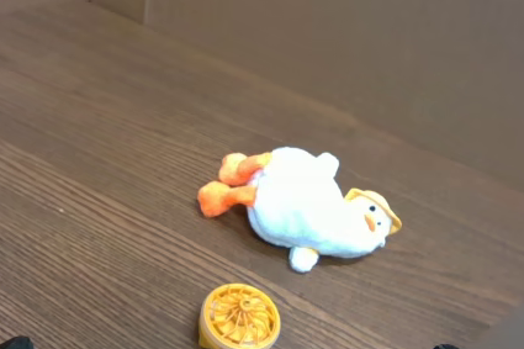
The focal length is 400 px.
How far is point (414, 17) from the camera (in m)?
0.496
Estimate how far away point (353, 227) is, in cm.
32.6
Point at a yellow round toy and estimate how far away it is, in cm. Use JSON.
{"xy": [239, 317], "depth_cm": 24.9}
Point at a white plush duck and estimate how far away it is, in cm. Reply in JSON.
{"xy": [311, 221], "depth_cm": 30.9}
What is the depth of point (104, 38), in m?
0.573
